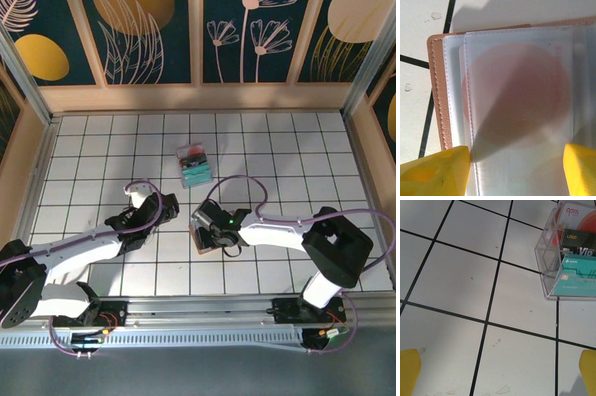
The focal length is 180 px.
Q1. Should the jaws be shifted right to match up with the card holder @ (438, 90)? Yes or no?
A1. no

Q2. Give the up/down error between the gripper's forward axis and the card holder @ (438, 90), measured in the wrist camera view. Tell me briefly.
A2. Roughly 2.2 cm up.

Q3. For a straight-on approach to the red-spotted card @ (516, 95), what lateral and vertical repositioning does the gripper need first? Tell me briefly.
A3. Shift it 0.0 cm to the right and 3.0 cm up.

